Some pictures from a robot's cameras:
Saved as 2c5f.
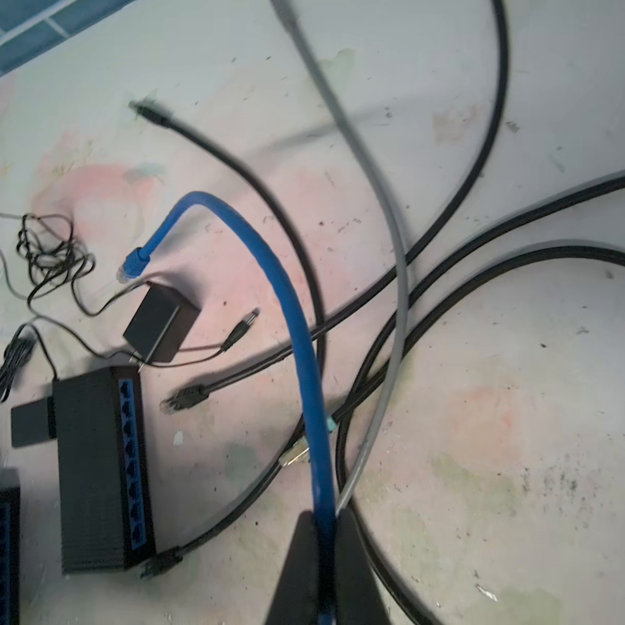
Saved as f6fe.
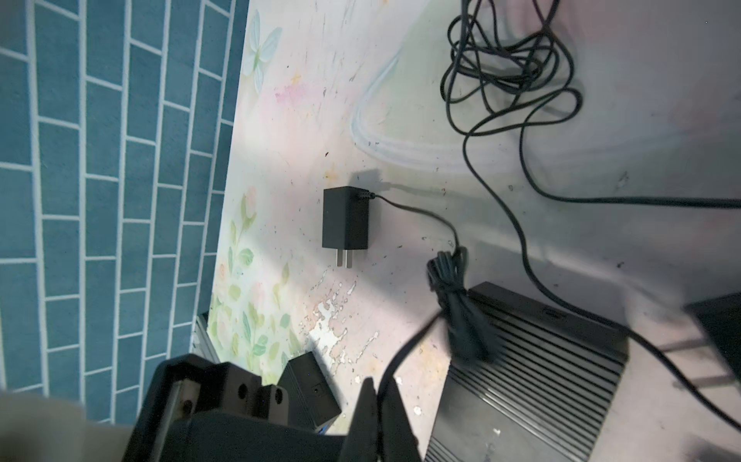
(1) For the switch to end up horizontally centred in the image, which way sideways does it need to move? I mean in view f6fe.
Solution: left
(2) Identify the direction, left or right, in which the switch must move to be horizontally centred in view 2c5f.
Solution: right
